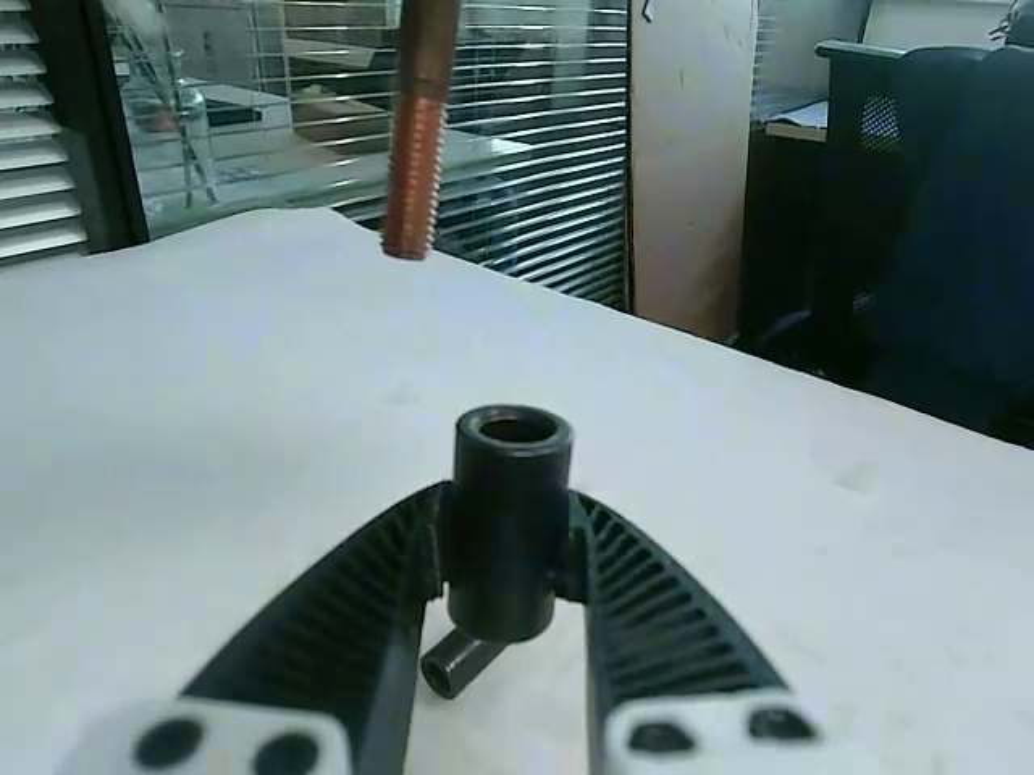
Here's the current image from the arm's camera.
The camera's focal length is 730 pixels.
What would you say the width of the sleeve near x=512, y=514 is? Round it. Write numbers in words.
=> two centimetres
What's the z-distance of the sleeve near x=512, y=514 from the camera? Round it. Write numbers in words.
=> thirteen centimetres
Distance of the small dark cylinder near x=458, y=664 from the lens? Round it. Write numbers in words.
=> twenty-six centimetres
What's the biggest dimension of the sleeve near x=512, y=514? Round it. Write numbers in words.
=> four centimetres
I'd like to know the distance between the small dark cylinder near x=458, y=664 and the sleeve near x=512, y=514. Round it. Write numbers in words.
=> sixteen centimetres
